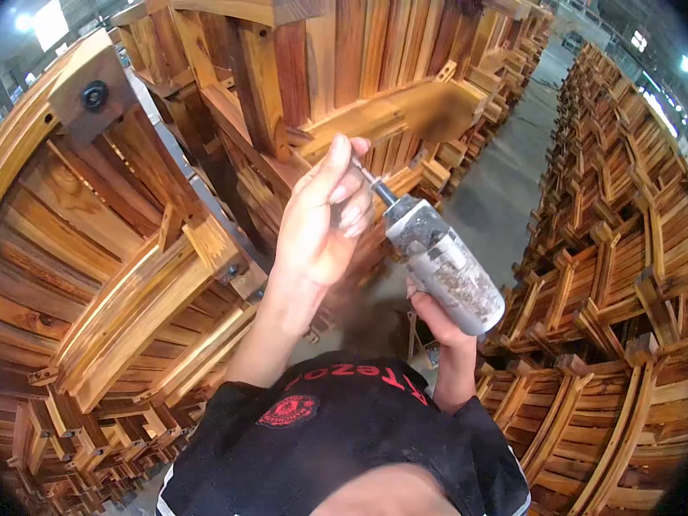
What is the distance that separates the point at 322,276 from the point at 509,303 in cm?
170.7

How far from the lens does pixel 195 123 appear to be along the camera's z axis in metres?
0.616

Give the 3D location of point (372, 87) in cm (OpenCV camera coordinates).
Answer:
(5.1, -30.4, 39.9)

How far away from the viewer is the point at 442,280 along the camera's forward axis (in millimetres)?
193

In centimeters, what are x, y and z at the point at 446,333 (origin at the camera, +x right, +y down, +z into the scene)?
(9.7, 7.1, 23.0)

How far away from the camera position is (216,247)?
0.296m

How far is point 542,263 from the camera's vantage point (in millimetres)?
1299

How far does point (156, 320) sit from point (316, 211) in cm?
29.9

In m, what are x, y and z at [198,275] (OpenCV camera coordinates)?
(-0.206, 0.026, 0.336)

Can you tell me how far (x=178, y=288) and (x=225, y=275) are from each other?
0.326 feet

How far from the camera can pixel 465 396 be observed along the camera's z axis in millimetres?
326

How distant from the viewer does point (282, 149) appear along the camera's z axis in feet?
1.076

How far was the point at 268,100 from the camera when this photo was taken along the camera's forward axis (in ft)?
0.819

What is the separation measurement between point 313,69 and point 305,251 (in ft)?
0.897

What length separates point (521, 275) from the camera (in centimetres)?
154.2

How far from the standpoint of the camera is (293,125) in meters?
0.360

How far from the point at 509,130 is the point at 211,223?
3.027 m

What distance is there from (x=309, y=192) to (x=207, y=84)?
0.494 metres
